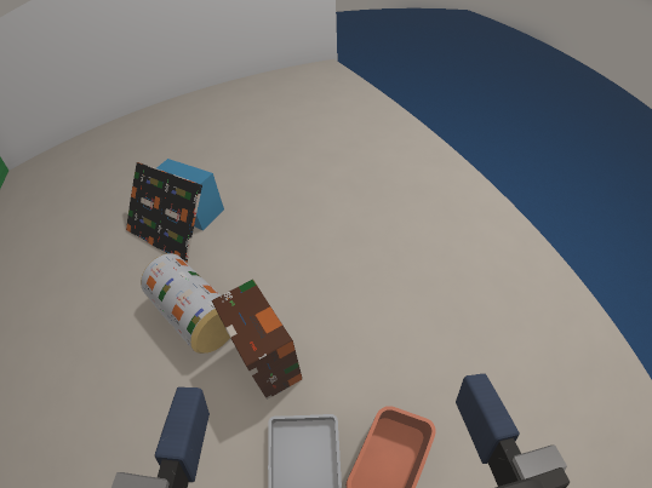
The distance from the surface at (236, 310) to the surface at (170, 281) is 11.6 centimeters.
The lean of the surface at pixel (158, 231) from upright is 39°.
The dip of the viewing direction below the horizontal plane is 49°.
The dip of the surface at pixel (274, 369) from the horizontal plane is 90°.
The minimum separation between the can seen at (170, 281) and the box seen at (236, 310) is 1.0 centimeters.
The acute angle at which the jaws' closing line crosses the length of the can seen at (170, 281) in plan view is 44°.
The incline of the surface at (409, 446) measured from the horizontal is 0°.
